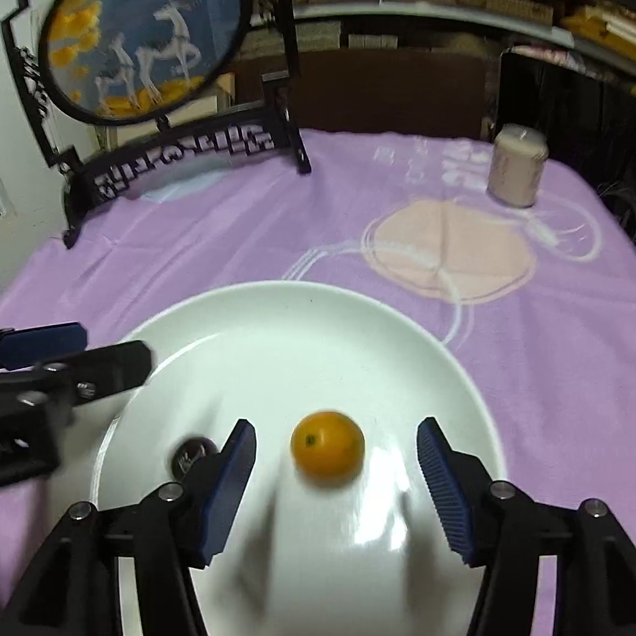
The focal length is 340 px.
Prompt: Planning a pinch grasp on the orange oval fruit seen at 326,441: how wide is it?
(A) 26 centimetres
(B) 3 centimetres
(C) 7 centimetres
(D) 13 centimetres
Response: (B)

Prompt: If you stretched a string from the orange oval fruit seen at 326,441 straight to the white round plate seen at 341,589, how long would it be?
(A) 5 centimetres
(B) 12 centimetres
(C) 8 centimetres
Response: (C)

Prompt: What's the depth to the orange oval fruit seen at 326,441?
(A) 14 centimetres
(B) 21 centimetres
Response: (A)

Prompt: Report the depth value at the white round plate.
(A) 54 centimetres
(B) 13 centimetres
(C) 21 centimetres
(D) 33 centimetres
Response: (B)

